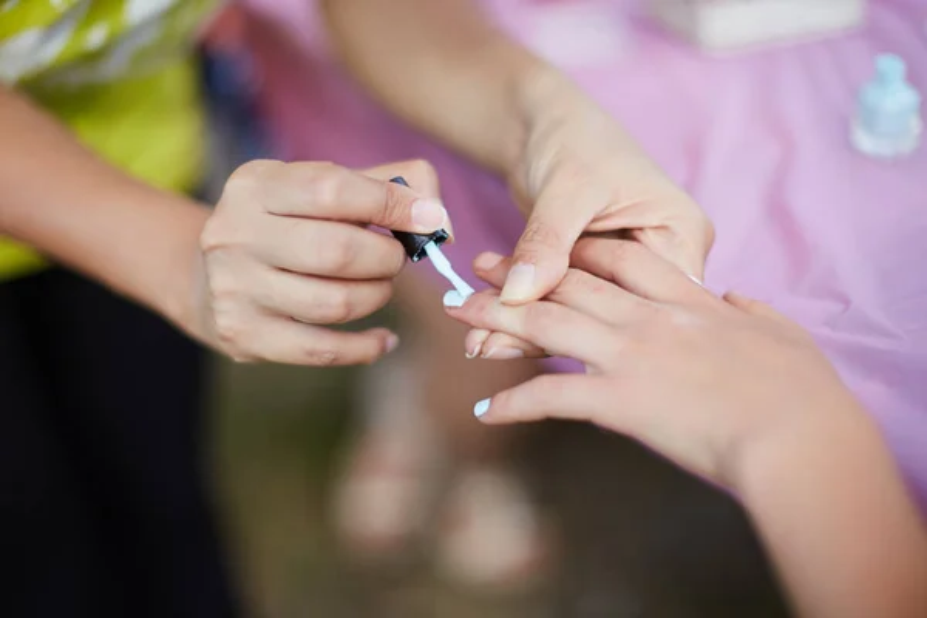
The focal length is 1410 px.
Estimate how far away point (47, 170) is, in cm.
57.9
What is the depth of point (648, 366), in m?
0.491
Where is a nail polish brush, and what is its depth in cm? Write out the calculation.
Location: (436, 255)
Edge pixels: (390, 179), (464, 300)
Size in the image = √((464 - 390)² + (300 - 179)²) = 142 px
Real size ≈ 5.2 cm
Depth = focal length · real size / size in the image = 1410 · 5.2 / 142 = 51.6 cm
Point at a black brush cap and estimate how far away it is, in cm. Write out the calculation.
Location: (417, 238)
Edge pixels: (393, 178), (425, 255)
Size in the image = √((425 - 393)² + (255 - 178)²) = 83 px
Real size ≈ 3.1 cm
Depth = focal length · real size / size in the image = 1410 · 3.1 / 83 = 52.7 cm
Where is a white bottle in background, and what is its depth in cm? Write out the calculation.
Location: (887, 113)
Edge pixels: (884, 158), (892, 54)
Size in the image = √((892 - 884)² + (158 - 54)²) = 104 px
Real size ≈ 4.3 cm
Depth = focal length · real size / size in the image = 1410 · 4.3 / 104 = 58.3 cm
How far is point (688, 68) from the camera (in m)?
0.667
